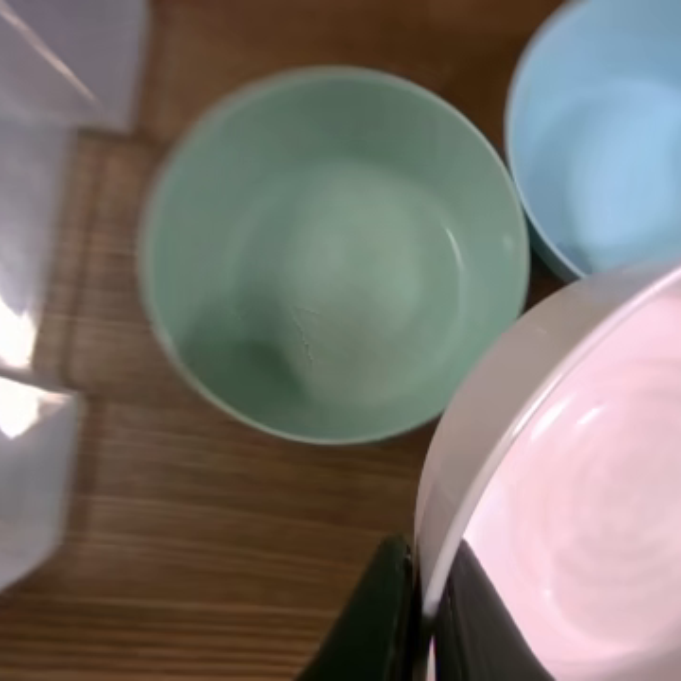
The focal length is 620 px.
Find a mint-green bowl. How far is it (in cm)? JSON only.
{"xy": [333, 258], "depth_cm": 23.7}
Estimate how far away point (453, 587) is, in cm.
7.3
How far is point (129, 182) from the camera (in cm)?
23.5
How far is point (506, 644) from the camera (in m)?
0.061
